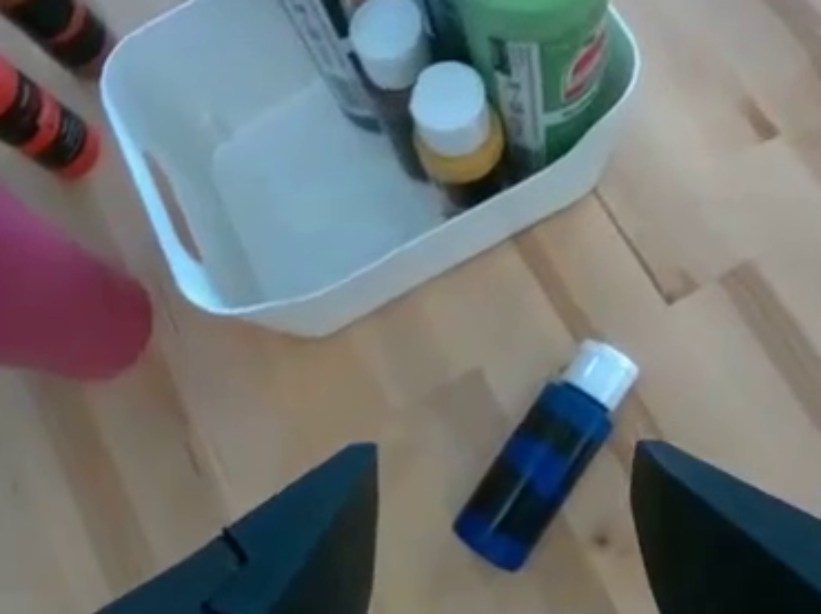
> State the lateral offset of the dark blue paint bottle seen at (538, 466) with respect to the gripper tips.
2.2 cm right.
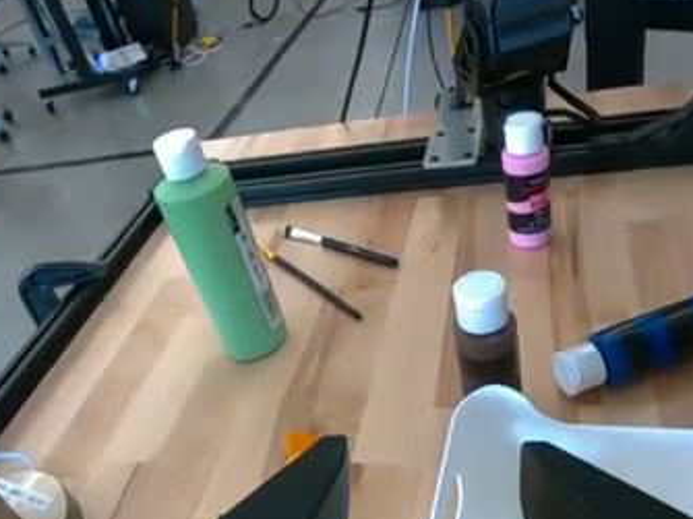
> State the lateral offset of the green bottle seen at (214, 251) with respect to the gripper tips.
11.4 cm left.
